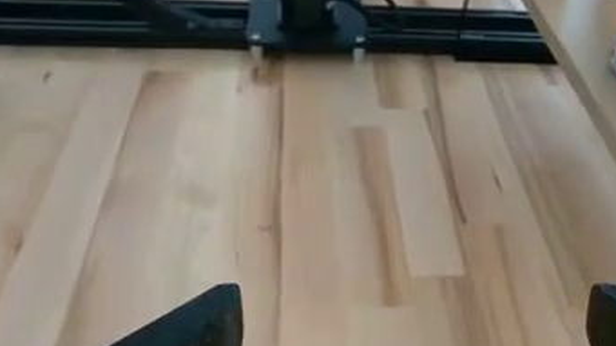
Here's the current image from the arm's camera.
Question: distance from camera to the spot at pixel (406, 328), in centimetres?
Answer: 38.7 centimetres.

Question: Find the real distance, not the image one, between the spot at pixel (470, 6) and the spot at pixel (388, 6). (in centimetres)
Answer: 10.3 centimetres.

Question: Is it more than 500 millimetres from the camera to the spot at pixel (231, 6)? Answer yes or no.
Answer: Yes.

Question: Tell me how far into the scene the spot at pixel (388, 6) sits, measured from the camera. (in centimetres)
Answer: 70.8 centimetres.

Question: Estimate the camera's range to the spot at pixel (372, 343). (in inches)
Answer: 14.9 inches.

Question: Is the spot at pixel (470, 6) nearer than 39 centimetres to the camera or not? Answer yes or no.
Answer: No.

